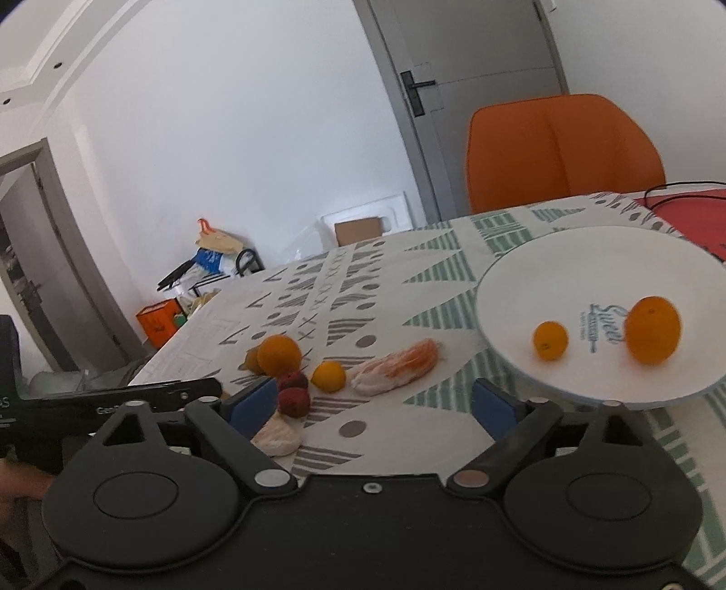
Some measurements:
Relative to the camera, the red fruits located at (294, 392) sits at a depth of 23 centimetres.
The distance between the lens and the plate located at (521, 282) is 25 centimetres.
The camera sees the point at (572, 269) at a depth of 25 centimetres.
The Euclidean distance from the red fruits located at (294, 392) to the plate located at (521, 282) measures 19 centimetres.
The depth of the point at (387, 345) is 28 centimetres.
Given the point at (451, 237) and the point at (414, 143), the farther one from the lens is the point at (414, 143).
